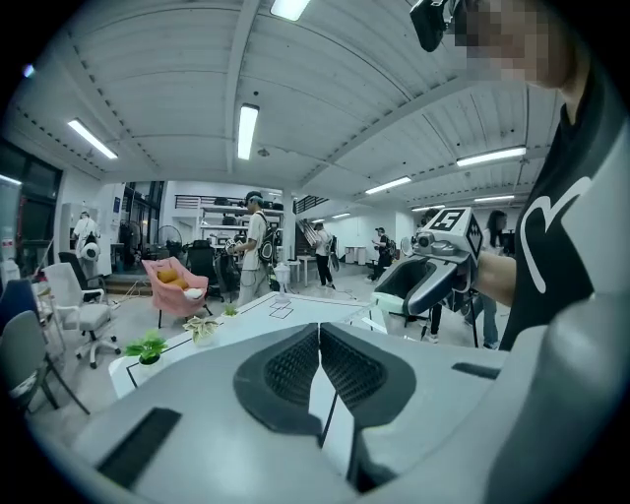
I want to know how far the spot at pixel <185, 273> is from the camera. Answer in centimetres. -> 173.9 cm
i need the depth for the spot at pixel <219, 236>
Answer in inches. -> 119.1 in
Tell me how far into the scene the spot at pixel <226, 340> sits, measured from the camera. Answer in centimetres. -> 37.1 cm
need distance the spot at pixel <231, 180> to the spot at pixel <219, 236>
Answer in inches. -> 60.6 in
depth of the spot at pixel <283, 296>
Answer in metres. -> 0.726 m
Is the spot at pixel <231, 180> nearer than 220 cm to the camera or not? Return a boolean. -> false
